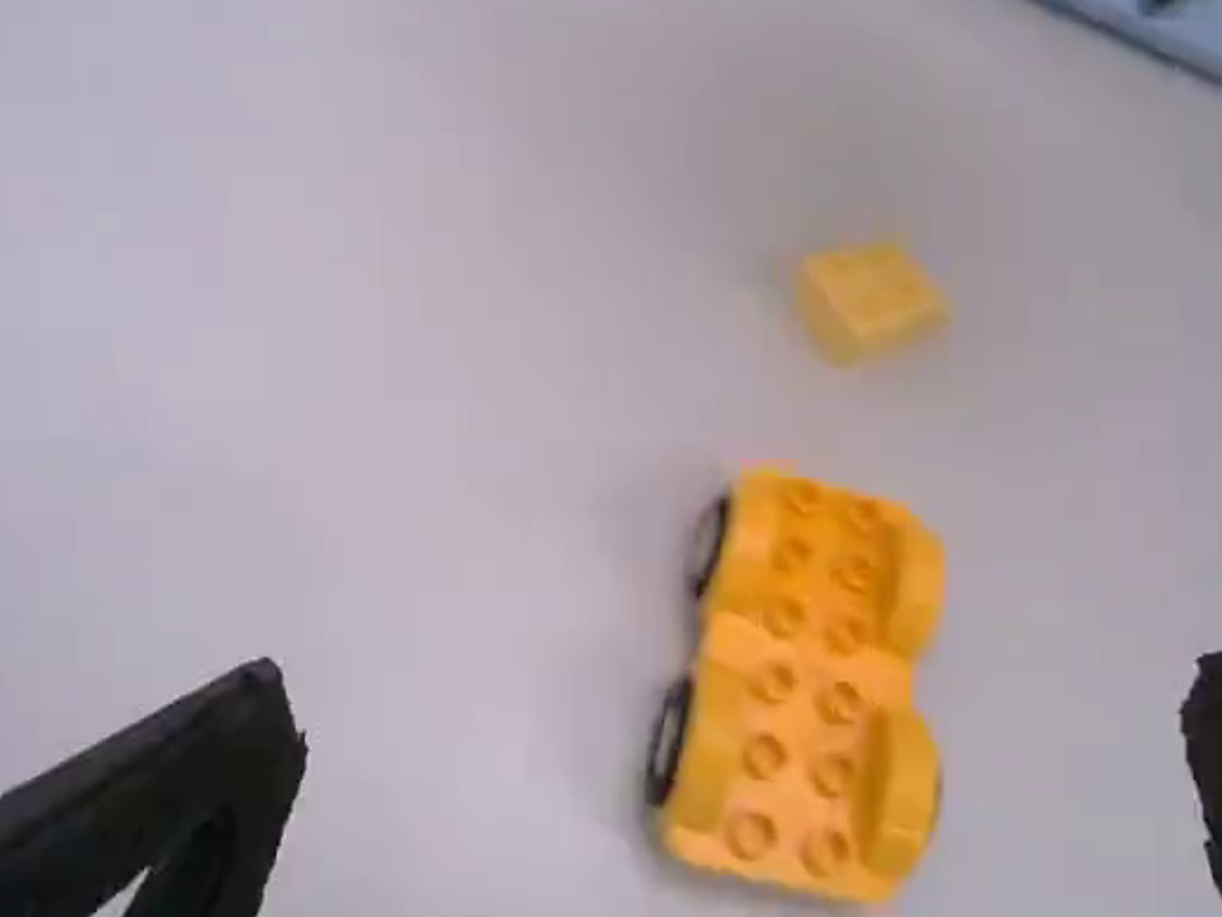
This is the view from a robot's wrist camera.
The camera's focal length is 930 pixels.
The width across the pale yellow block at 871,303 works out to 1.7 inches.
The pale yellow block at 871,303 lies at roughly 11.2 inches from the camera.
